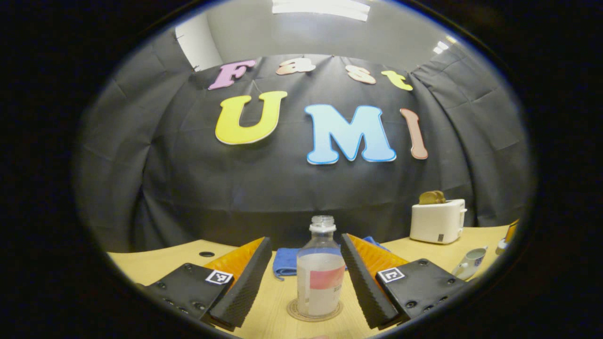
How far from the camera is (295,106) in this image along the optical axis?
60.0 cm

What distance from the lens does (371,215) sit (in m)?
0.482

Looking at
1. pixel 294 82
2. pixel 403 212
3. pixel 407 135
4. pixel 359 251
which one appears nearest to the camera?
pixel 359 251

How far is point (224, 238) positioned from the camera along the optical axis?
1.617ft

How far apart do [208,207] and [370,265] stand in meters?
0.603

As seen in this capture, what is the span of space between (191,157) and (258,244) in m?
0.640

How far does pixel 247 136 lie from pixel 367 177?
497 mm

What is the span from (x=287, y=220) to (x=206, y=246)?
0.372 meters

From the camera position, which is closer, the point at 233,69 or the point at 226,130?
the point at 226,130

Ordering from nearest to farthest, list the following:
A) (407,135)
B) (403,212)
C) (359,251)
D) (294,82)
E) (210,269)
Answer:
(210,269) < (359,251) < (403,212) < (407,135) < (294,82)

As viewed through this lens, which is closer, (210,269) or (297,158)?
(210,269)

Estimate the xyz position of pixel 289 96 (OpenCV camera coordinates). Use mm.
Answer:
(-60, -410, 626)

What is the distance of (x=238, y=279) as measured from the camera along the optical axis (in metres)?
0.064

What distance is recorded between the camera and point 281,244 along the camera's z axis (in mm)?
482

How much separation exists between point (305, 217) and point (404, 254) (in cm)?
37.3

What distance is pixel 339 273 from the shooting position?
139 millimetres

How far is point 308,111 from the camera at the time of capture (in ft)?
1.915

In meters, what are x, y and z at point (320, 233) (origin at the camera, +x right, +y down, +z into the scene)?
(0.023, 0.085, 0.168)

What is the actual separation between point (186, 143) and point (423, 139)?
1.173 meters

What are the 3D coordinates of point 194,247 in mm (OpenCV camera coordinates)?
(-423, 337, 410)

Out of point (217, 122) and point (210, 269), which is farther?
point (217, 122)

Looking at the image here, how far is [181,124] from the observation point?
1.890 feet

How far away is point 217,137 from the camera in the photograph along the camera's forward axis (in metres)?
0.564
